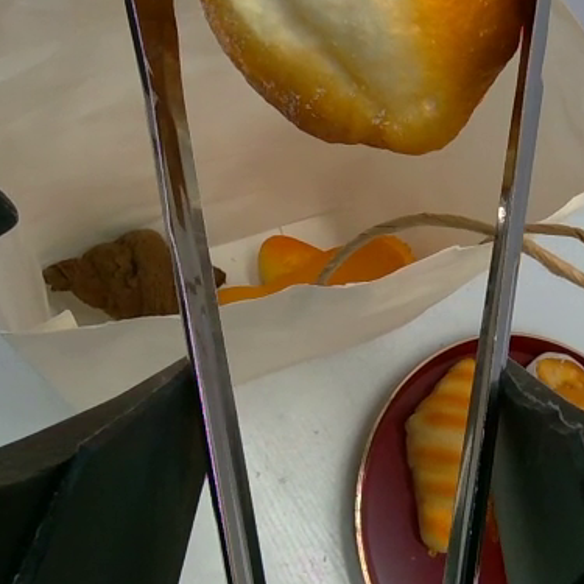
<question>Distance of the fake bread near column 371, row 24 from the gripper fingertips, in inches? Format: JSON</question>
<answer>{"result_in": 3.0}</answer>
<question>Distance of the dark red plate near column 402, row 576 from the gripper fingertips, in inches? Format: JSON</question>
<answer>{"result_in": 14.7}</answer>
